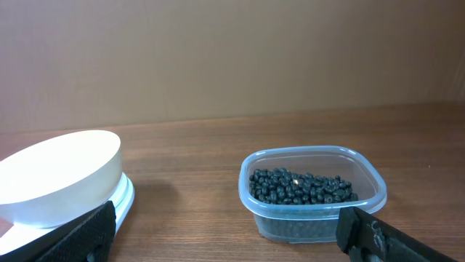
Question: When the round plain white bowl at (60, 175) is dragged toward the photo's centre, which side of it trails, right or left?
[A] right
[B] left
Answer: [B] left

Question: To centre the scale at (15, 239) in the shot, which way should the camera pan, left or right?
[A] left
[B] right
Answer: [A] left

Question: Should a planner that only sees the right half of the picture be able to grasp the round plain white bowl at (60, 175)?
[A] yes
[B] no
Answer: [B] no

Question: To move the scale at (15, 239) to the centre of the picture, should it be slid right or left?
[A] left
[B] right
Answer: [B] right

